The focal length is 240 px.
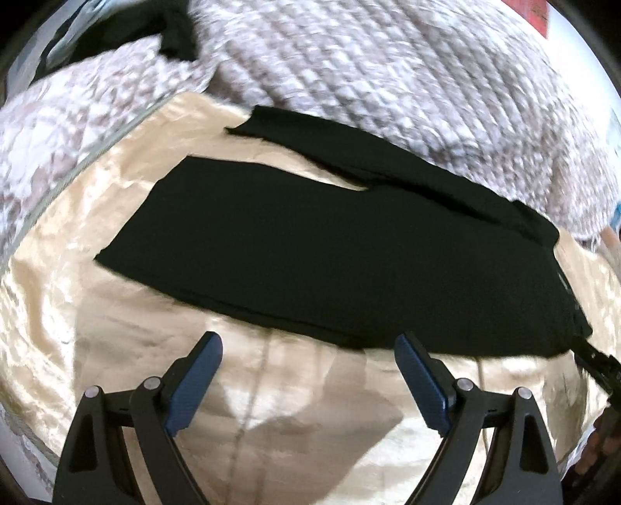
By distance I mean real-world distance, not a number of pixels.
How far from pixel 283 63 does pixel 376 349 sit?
439 mm

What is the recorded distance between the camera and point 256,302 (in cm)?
13.8

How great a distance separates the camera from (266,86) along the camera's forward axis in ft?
1.063

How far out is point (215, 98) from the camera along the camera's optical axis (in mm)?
310

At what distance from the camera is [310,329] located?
136mm

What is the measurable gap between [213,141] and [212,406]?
0.914 feet

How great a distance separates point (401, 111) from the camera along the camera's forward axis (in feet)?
1.108

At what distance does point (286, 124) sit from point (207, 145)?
4.76 inches

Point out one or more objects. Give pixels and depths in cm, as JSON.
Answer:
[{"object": "quilted grey-white bedspread", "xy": [388, 78], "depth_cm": 30.8}, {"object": "gold satin cover", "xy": [128, 318], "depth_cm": 11.1}]

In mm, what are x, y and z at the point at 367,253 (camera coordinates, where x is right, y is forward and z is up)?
(47, 184, 10)

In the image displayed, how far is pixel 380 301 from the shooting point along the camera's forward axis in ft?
0.510

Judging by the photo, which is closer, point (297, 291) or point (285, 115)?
point (297, 291)

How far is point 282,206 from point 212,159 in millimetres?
104

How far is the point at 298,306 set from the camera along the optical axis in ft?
0.468

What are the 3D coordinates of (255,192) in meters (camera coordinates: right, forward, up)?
(-0.045, 0.199, 0.064)

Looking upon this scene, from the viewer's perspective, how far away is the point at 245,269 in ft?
0.494

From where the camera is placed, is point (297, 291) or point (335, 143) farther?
point (335, 143)

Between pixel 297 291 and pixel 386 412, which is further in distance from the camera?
pixel 297 291
